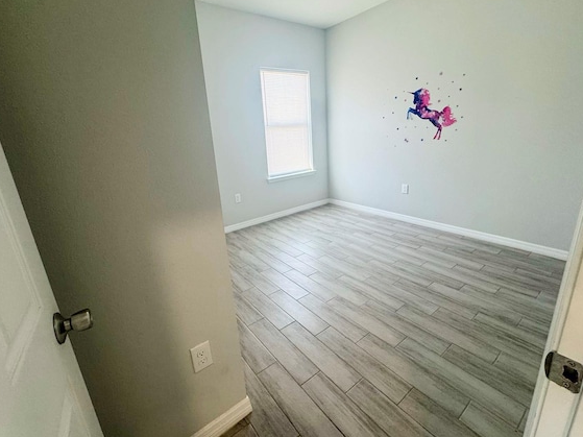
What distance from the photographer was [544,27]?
7.15 feet

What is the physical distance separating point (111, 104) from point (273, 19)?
339 centimetres

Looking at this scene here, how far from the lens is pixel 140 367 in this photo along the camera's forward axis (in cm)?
97

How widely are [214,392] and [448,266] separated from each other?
2.22 metres

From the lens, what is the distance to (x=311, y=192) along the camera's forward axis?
4.41 metres

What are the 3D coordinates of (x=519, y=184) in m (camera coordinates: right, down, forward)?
(2.18, -0.34, 2.61)

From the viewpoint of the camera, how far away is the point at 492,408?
1.32 m

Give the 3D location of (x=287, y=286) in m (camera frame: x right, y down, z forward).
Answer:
(-0.04, 0.57, 2.34)

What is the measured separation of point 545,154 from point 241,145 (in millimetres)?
3112

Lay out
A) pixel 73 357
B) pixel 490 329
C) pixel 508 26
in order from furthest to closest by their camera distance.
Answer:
pixel 508 26, pixel 490 329, pixel 73 357

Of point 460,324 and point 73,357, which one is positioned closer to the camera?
point 73,357

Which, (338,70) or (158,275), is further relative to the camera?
(338,70)

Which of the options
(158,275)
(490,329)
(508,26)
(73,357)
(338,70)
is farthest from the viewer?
(338,70)

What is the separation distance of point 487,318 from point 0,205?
2.39 meters

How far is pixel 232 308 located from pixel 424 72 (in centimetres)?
319

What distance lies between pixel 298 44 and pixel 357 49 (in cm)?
79

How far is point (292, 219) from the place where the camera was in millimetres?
3983

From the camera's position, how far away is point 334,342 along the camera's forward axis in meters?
1.72

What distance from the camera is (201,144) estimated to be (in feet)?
2.97

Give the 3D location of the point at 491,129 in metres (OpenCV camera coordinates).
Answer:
(1.96, -0.88, 2.65)

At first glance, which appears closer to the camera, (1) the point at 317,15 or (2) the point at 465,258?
(2) the point at 465,258

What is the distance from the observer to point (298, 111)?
3.92 metres

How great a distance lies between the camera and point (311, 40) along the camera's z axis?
146 inches
